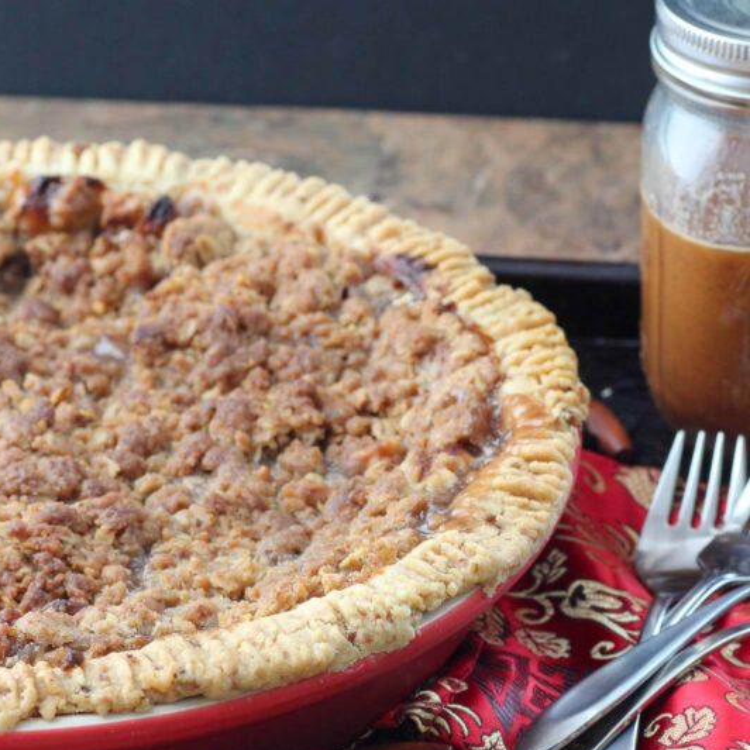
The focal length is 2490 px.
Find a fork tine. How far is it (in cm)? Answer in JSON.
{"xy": [666, 487], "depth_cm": 65.7}
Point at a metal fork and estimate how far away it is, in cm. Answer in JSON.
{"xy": [666, 584], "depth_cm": 64.0}
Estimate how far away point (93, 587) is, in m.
0.58
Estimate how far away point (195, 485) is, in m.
0.62
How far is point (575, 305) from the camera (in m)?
0.75
